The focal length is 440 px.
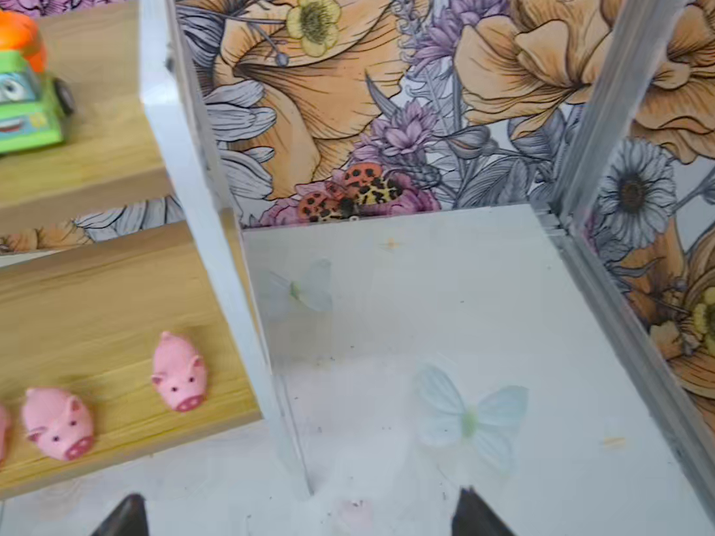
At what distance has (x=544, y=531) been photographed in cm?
38.3

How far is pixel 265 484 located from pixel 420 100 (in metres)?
0.438

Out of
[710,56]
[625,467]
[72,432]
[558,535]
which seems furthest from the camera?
[710,56]

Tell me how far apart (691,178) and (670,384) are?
200mm

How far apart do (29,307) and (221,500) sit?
22.6 centimetres

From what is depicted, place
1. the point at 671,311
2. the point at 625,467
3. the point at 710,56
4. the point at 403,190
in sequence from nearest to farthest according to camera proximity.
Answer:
1. the point at 625,467
2. the point at 710,56
3. the point at 671,311
4. the point at 403,190

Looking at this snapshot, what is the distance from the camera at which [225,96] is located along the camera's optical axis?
509 mm

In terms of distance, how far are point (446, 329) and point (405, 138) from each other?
237 millimetres

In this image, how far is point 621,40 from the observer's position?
52.2cm

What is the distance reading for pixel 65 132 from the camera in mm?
158

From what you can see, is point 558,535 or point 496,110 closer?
point 558,535

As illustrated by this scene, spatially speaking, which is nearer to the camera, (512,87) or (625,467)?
(625,467)

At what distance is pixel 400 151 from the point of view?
0.597 m

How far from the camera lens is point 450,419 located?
1.453ft

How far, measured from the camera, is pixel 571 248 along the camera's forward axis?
0.604 meters

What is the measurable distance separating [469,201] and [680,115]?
0.249 meters

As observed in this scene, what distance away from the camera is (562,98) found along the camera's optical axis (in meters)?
0.579

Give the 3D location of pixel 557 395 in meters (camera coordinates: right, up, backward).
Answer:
(0.191, -0.117, -0.461)

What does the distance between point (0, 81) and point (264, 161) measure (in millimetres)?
453

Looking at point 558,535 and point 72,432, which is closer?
point 72,432

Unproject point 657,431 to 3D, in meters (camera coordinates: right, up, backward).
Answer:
(0.270, -0.140, -0.444)

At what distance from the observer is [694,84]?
47.8 centimetres

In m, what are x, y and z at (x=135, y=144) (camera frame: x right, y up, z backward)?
(-0.082, 0.042, -0.151)
